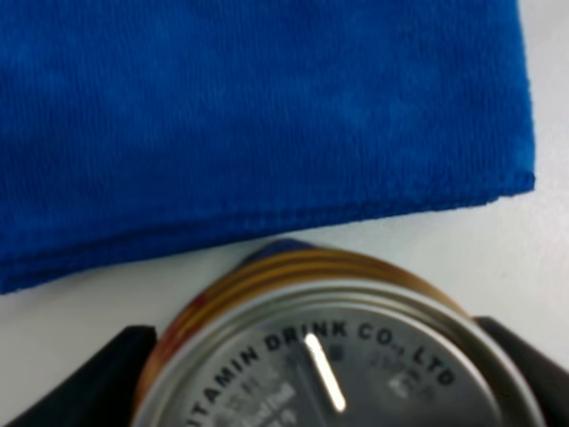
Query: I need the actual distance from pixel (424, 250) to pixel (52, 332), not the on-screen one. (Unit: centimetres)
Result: 11.8 centimetres
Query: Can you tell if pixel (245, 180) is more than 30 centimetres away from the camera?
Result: No
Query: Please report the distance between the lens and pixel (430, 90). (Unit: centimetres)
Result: 13.4 centimetres
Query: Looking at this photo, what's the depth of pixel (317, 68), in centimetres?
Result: 13.4 centimetres
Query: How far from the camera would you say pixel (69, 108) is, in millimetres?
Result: 128 millimetres
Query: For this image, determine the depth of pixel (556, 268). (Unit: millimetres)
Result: 182 millimetres
